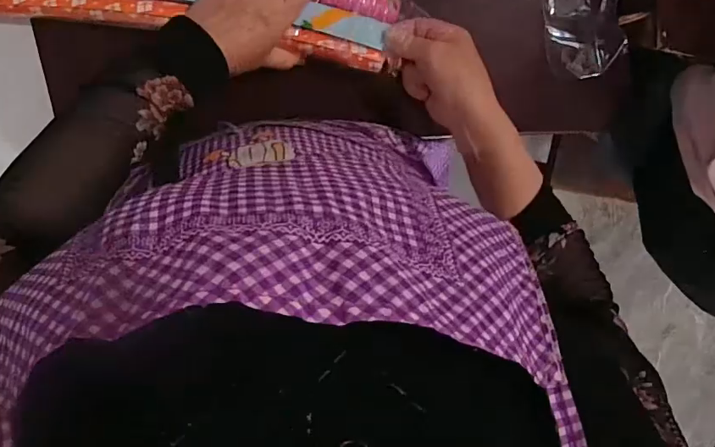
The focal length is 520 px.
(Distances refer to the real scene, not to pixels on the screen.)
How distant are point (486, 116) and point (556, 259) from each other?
127 mm

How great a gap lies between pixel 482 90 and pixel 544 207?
0.359 feet

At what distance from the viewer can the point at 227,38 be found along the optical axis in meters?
0.383

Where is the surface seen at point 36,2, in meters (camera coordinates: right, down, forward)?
(-0.283, -0.217, 0.382)

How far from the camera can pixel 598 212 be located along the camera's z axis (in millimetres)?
1454

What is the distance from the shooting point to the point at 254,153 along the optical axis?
376 millimetres

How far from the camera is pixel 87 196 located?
274mm

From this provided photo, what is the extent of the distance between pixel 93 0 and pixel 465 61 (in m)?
0.326

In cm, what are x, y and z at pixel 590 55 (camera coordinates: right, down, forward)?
(25.1, -18.5, 49.8)

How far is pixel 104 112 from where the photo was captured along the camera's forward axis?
1.065 feet

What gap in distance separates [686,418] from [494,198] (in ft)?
7.496

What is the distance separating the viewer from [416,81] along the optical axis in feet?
1.487

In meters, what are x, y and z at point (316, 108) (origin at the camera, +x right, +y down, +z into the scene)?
(-0.183, -0.544, 2.413)

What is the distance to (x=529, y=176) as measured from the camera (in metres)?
0.410

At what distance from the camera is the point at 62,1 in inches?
15.19

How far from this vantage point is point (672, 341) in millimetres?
1712
